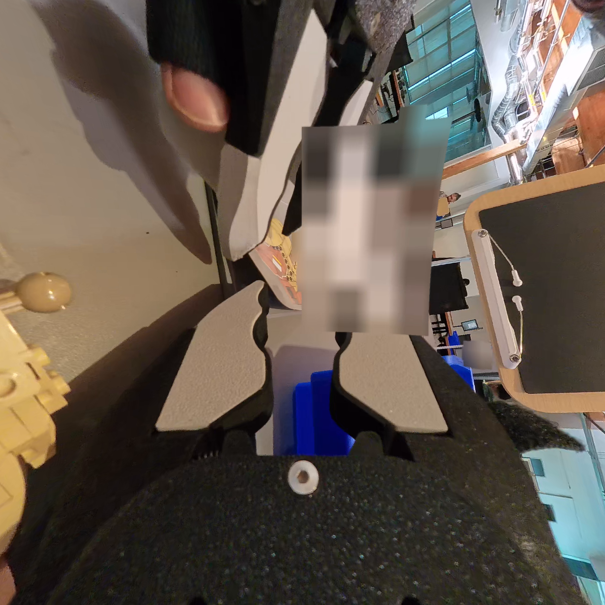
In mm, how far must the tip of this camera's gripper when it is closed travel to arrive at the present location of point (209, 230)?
62

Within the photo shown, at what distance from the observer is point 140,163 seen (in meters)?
0.117

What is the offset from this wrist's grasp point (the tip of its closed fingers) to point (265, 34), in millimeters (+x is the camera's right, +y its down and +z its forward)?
(-9, -60, -79)

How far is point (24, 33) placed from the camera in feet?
0.294

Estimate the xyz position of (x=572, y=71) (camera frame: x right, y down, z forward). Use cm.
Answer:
(323.9, -277.3, 305.0)

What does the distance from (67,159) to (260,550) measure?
0.133 metres

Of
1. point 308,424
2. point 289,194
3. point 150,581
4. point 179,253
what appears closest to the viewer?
point 150,581

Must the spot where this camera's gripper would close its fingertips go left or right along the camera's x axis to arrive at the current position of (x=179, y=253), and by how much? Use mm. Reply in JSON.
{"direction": "left", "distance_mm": 61}

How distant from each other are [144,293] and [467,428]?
12.2 cm

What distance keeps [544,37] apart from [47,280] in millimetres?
7879

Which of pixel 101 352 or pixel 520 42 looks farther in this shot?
pixel 520 42

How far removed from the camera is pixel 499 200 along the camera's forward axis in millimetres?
408

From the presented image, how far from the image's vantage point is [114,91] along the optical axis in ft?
0.371

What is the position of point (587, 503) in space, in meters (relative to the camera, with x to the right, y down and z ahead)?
(5.246, 3.697, 4.672)

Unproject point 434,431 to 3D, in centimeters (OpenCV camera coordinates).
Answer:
(3.2, 3.2, 6.2)

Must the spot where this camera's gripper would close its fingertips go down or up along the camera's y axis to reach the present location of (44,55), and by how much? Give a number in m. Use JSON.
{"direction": "up", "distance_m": 0.081}

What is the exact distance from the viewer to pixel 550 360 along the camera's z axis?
0.354 metres

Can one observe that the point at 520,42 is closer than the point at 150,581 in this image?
No

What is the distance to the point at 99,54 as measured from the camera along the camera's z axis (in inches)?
4.33

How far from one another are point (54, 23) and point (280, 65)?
0.336ft

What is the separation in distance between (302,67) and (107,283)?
0.101 metres

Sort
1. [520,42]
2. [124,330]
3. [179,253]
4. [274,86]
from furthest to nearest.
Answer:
1. [520,42]
2. [179,253]
3. [124,330]
4. [274,86]

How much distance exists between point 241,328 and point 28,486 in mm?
73

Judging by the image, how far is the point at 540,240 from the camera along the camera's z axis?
1.246 feet

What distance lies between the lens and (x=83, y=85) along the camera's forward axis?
0.103m

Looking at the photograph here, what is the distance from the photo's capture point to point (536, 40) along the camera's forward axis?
463.9 centimetres
